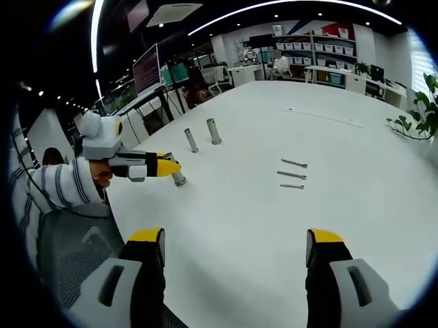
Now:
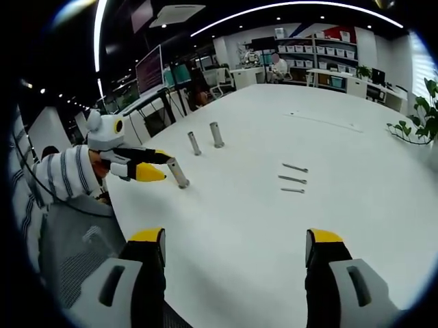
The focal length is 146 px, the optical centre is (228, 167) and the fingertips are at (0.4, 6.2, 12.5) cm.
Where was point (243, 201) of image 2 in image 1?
[241, 198]
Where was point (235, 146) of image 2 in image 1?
[233, 142]
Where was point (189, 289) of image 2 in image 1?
[187, 288]
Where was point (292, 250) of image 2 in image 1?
[292, 248]
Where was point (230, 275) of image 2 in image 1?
[228, 274]
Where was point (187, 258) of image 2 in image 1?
[184, 257]
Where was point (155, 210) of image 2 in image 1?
[152, 208]
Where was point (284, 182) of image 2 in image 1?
[283, 177]
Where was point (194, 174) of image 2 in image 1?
[191, 171]
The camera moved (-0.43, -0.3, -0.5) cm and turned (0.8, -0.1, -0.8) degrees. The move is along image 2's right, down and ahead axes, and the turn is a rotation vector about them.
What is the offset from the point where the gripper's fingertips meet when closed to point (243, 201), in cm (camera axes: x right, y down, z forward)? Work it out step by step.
Match in image 1: (241, 198)
Lens distortion: small
With the camera's turn undone = (241, 198) rotated by (-0.8, 0.1, 0.8) degrees = (241, 200)
Disparity in x = 241 - 243 = -2 px, too small to triangulate
Estimated depth ≈ 23.0 cm
Right of the camera ≈ 2.5 cm
Down from the camera ≈ 5.6 cm
From the fingertips = (right, down, depth) - fingertips = (2.5, 5.6, 23.0) - (0.4, 6.2, 12.5) = (2.1, -0.6, 10.5) cm
Is that point where the fingertips would close? no
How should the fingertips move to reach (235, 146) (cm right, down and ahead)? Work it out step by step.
Match in image 1: (233, 142)
Lens distortion: small
With the camera's turn undone = (233, 142) rotated by (-0.8, 0.1, 0.8) degrees = (234, 144)
Disparity in y = 144 - 146 = -2 px, too small to triangulate
Estimated depth ≈ 36.0 cm
Right of the camera = (x - centre x) · depth / focal length = (235 - 228) · 36.0 / 146 = 1.7 cm
Down from the camera = (y - centre y) · depth / focal length = (146 - 167) · 36.0 / 146 = -5.2 cm
From the fingertips = (right, down, depth) - fingertips = (1.7, -5.2, 36.0) - (0.4, 6.2, 12.5) = (1.3, -11.4, 23.5) cm
Is that point where the fingertips would close? no
